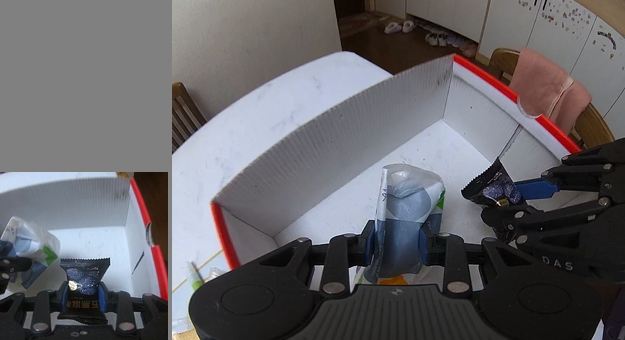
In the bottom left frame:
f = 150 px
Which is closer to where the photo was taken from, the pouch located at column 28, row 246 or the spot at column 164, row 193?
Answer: The pouch located at column 28, row 246
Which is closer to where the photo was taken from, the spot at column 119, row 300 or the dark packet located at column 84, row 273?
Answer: The spot at column 119, row 300
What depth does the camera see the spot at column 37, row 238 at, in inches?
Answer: Around 6.4 in
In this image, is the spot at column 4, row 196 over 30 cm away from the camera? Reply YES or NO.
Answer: NO
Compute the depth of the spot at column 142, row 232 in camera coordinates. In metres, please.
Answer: Around 0.154 m
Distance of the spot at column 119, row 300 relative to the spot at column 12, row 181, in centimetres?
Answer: Around 52.0 cm
